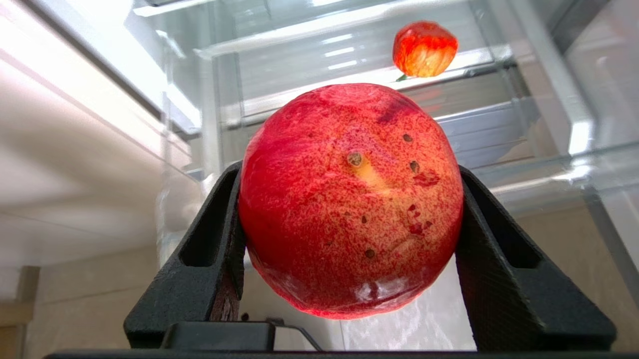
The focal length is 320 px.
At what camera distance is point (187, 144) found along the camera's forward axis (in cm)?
37.9

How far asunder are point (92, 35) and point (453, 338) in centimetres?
122.1

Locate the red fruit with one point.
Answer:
(350, 199)

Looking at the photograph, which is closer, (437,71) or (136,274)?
(437,71)

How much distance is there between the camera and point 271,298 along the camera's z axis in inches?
43.49

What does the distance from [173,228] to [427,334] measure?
3.445 ft

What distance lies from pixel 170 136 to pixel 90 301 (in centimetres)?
130.1

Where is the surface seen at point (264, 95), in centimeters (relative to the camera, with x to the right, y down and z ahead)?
(-8.6, -13.1, 49.2)

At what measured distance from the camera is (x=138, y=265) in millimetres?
1283

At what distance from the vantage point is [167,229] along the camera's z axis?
0.30 meters

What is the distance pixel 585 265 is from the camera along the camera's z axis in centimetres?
110.4

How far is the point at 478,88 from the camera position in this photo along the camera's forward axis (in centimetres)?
50.3

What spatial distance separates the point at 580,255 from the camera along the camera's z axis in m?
1.12

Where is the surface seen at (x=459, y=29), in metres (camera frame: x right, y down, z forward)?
(0.199, -0.218, 0.459)

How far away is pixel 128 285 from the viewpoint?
4.133 feet

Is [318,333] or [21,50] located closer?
[21,50]

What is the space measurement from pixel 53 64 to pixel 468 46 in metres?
0.54

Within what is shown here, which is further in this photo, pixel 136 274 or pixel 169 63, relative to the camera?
pixel 136 274
